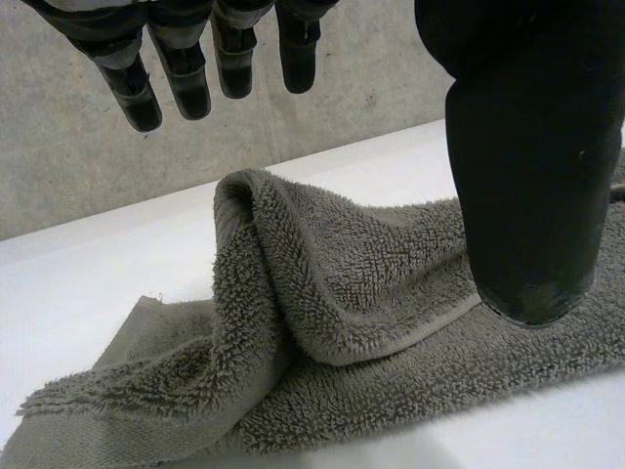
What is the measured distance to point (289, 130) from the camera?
27.87 inches

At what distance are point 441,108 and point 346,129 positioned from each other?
0.233 meters

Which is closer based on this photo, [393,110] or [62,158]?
[62,158]

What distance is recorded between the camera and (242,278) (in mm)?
169

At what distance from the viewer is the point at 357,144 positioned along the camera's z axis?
2.454ft

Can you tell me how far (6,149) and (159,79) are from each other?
0.798 feet

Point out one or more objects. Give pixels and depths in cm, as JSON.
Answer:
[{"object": "folded towel", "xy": [342, 294], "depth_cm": 19.2}]

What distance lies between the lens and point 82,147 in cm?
58.9

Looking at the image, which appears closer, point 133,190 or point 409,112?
point 133,190

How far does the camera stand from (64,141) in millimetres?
578

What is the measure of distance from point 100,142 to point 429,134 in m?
0.576

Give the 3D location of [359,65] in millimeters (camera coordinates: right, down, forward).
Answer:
(88, -325, 723)

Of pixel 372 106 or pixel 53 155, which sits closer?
pixel 53 155

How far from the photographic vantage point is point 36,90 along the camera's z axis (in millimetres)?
547

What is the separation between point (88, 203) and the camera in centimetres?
61.6

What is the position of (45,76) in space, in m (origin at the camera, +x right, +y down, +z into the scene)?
(-0.386, -0.232, 0.546)

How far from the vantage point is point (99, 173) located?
1.998 feet

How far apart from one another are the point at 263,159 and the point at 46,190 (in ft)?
1.144
